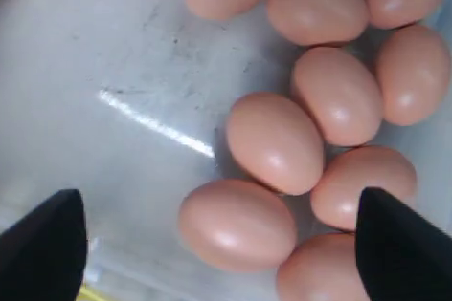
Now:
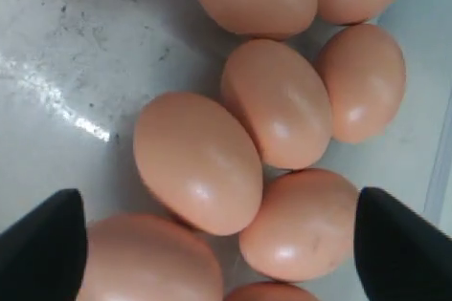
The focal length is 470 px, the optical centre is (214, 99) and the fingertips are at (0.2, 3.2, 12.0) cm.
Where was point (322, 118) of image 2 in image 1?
[372, 104]
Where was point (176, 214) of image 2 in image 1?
[259, 179]
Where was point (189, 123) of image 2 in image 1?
[263, 113]
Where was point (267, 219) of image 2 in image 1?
[331, 183]
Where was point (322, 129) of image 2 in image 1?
[372, 113]
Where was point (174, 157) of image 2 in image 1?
[254, 137]
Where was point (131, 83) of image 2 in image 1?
[224, 90]
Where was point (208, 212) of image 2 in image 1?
[282, 177]
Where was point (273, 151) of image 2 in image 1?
[332, 132]
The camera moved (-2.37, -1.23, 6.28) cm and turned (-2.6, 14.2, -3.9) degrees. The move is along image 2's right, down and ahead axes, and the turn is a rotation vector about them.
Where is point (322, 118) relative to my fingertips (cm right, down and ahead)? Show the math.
In image 1: (372, 104)
Lens distortion: small
Without the rotation = (372, 104) rotated by (2.6, -14.2, 3.9) degrees = (250, 89)
Shift in x = 250 - 322 = -72 px
Pixels from centre = 250 - 214 = 36 px
Depth = (focal length · move right - pixels from centre · move ahead) / shift = (470 · (-2.37) - 36 · 6.28) / (-72) = (-1113.9 - 226.08) / (-72) = -1339.98 / (-72) = 18.6 cm
Right of the camera = (x - centre x) · depth / focal length = (322 - 214) · 18.6 / 470 = 4.3 cm
Down from the camera = (y - centre y) · depth / focal length = (118 - 99) · 18.6 / 470 = 0.8 cm
From the fingertips = (right, down, depth) - fingertips = (4.3, 0.8, 18.6) - (0.2, 3.2, 12.0) = (4.1, -2.4, 6.6) cm
Is that point where the fingertips would close? no
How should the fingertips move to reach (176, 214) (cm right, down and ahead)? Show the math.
In image 1: (259, 179)
Lens distortion: small
Without the rotation = (259, 179) rotated by (2.6, -14.2, 3.9) degrees = (137, 157)
Shift in y = 157 - 214 = -57 px
Pixels from centre = 157 - 99 = 58 px
Depth = (focal length · move down - pixels from centre · move ahead) / shift = (470 · (-1.23) - 58 · 6.28) / (-57) = (-578.1 - 364.24) / (-57) = -942.34 / (-57) = 16.5 cm
Right of the camera = (x - centre x) · depth / focal length = (176 - 214) · 16.5 / 470 = -1.3 cm
Down from the camera = (y - centre y) · depth / focal length = (214 - 99) · 16.5 / 470 = 4.0 cm
From the fingertips = (right, down, depth) - fingertips = (-1.3, 4.0, 16.5) - (0.2, 3.2, 12.0) = (-1.5, 0.8, 4.5) cm
Is that point where the fingertips would close? no
